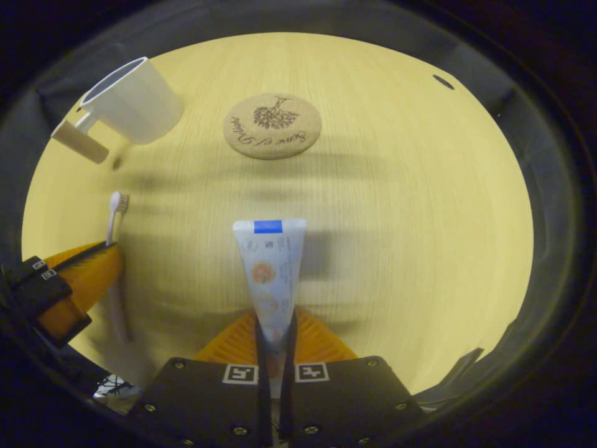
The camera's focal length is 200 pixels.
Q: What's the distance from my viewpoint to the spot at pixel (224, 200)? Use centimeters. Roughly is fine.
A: about 14 cm
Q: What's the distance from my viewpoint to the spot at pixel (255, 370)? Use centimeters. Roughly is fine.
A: about 6 cm
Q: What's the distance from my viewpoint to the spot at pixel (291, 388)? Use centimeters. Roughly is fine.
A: about 5 cm
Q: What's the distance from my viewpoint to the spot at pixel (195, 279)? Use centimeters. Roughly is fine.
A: about 13 cm
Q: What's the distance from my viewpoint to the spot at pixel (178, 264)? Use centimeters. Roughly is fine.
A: about 13 cm
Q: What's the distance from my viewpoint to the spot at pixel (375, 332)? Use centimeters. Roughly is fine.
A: about 13 cm
